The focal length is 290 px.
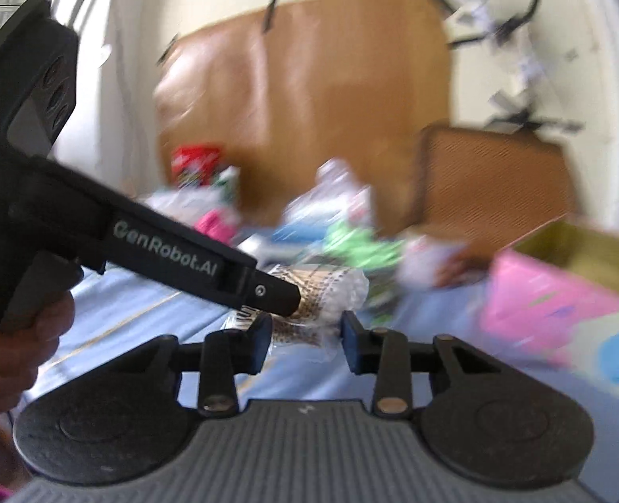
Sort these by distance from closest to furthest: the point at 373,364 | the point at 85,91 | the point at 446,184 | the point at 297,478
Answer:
the point at 297,478 → the point at 373,364 → the point at 446,184 → the point at 85,91

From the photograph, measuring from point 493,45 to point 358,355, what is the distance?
25.75 inches

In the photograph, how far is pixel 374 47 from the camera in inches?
19.08

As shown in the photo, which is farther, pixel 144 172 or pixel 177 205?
pixel 144 172

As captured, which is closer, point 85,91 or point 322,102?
point 322,102

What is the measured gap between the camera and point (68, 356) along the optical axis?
0.176 metres

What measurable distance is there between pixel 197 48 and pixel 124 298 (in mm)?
677

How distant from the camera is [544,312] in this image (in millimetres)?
176

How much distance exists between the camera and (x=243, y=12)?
54.3cm

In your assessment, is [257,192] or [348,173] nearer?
[348,173]

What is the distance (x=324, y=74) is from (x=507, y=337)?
1.889 feet

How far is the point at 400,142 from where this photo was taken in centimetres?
53.9

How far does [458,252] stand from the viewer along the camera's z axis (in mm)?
292

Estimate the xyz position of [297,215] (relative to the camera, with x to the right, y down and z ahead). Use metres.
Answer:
(-0.023, -0.068, 0.550)

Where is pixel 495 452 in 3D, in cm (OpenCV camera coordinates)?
(3.4, 3.7, 3.6)

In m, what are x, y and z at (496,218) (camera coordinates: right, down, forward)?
(0.343, -0.058, 0.460)

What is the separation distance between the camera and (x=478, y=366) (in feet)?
0.233

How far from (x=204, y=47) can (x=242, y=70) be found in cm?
15.1

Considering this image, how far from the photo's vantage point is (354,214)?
50.3cm

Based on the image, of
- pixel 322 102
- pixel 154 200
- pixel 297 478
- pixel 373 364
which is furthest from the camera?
pixel 322 102

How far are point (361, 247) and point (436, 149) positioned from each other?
0.880 ft

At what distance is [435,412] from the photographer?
0.168 ft

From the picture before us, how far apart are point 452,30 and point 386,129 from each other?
27.5cm
